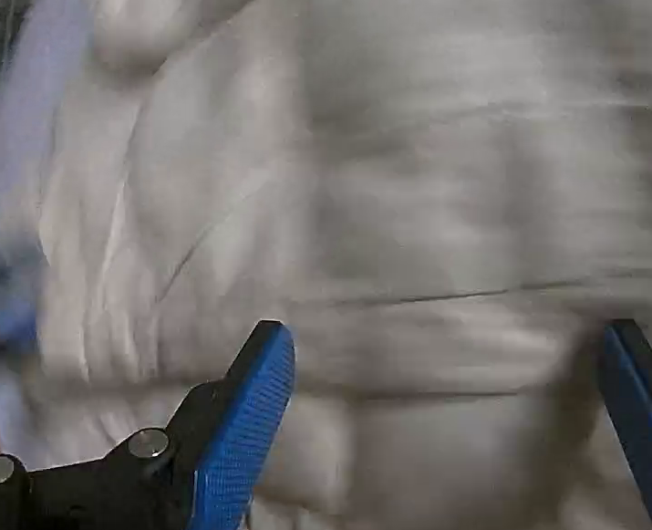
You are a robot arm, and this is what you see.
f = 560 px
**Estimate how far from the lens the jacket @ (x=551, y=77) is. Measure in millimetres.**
125 millimeters

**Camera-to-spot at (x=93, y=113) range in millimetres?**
312 millimeters

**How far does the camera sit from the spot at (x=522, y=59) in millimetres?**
129 millimeters

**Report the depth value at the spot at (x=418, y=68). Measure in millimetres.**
144 millimeters

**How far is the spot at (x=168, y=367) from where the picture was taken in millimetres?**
215 millimeters

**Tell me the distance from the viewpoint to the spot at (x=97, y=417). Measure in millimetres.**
260 millimeters

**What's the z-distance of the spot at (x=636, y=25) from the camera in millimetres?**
110 millimeters

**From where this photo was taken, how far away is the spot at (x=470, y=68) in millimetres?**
136 millimeters

